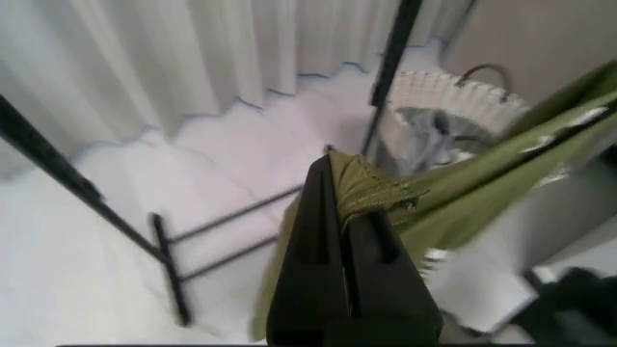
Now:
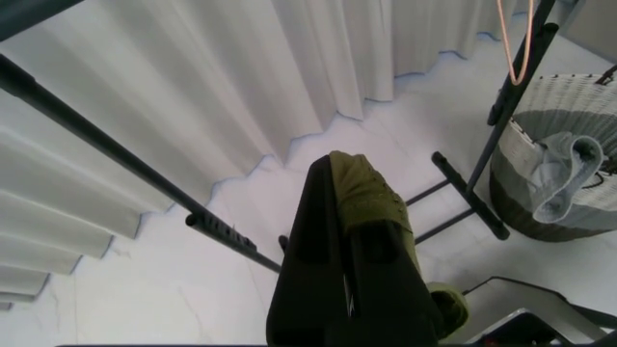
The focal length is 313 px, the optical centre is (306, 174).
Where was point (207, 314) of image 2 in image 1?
[35, 303]
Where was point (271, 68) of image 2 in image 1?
[165, 24]
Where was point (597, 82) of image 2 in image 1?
[456, 83]
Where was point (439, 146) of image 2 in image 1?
[333, 141]
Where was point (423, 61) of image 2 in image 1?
[327, 63]
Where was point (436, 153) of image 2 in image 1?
[329, 146]
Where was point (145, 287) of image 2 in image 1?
out of view
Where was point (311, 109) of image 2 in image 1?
[209, 84]
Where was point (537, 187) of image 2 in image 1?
[404, 161]
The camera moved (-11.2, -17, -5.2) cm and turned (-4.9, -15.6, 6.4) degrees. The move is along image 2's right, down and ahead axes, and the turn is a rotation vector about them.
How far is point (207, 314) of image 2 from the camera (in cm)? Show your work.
Match in image 1: (35, 303)
Lens distortion: small
Without the rotation = (35, 303) rotated by (4.9, 15.6, -6.4) degrees = (174, 275)
Shift in y = 275 − 314 = -39 px
Pixels from centre = 275 − 174 = 101 px
Depth = (focal length × move down − pixels from centre × move ahead) ÷ shift = (313 × (-17) − 101 × (-5.2)) ÷ (-39) = (-5321 − (-525.2)) ÷ (-39) = -4795.8 ÷ (-39) = 123.0 cm
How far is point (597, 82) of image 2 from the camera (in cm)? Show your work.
Match in image 1: (456, 83)
Lens distortion: small
Without the rotation = (456, 83) rotated by (4.9, 15.6, -6.4) degrees = (572, 6)
Shift in y = 6 − 82 = -76 px
Pixels from centre = 6 − 174 = -168 px
Depth = (focal length × move down − pixels from centre × move ahead) ÷ shift = (313 × (-17) − (-168) × (-5.2)) ÷ (-76) = (-5321 − 873.6) ÷ (-76) = -6194.6 ÷ (-76) = 81.5 cm
